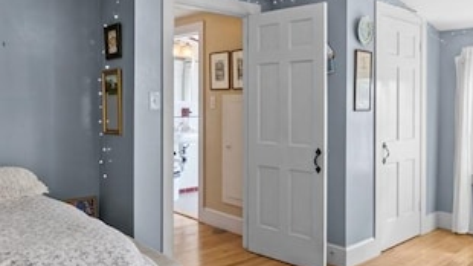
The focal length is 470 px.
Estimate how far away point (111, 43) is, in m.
3.598
